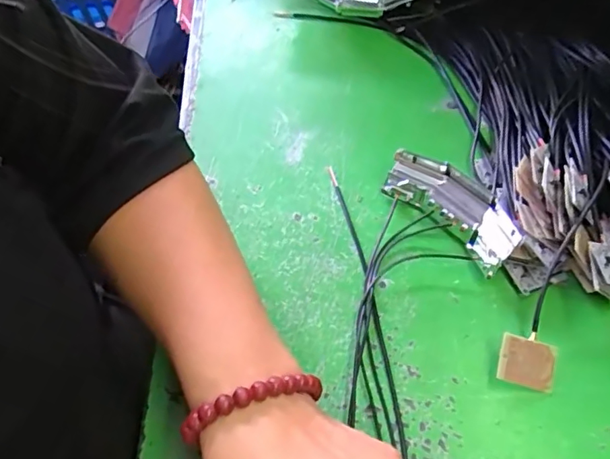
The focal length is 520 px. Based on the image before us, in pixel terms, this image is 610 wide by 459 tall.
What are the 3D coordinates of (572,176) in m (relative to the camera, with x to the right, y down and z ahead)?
(0.159, -0.032, 0.304)

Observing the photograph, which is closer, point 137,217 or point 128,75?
point 137,217

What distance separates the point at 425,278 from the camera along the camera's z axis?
0.32 meters

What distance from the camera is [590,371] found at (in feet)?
0.94

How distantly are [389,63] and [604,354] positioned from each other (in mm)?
288

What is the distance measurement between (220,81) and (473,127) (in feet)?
0.72

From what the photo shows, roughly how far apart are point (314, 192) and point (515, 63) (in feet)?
0.62

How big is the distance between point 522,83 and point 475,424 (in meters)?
0.26

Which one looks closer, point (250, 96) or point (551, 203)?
point (551, 203)

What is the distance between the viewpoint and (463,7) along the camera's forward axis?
17.62 inches

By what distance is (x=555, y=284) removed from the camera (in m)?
0.31

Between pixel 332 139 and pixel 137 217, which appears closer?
pixel 137 217

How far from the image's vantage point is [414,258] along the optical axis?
330 mm

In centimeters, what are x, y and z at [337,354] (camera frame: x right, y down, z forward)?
(1.9, 7.3, 30.3)

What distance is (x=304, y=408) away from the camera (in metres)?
0.23

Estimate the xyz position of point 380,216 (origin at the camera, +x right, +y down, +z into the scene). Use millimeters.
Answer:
(51, -9, 353)

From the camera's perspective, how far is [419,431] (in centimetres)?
27.6

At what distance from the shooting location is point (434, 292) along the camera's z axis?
1.044 ft

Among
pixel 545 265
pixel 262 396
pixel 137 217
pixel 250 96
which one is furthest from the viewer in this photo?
pixel 250 96

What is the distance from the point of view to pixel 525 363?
281 mm

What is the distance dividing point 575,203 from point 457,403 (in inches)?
5.13

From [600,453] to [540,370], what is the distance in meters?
0.05

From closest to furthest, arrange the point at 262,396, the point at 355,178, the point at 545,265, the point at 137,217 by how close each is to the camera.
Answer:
the point at 262,396 → the point at 137,217 → the point at 545,265 → the point at 355,178
